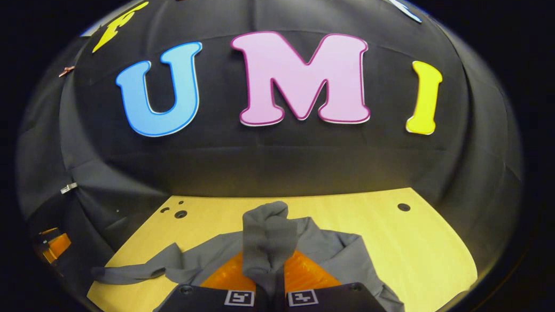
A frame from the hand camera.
Taking the grey collared shirt at [334, 250] as the reference, point [253, 165] is farther away by 7.5 in.
Taking point [172, 72] as the reference, point [165, 144] is farther away by 4.6 in.
Point [387, 279] is at a depth of 9.0 in.
The actual distance between the grey collared shirt at [334, 250] and point [383, 65] is close to 23.3 in.
The camera is separated from point [383, 65] by 14.1 in.
From where the picture was taken, point [133, 239] is about 14.7 in away.
Along the camera's viewing axis, point [264, 151] is 20.3 in out.
Straight-line distance, point [133, 239] to point [165, 144]: 16.2 in.
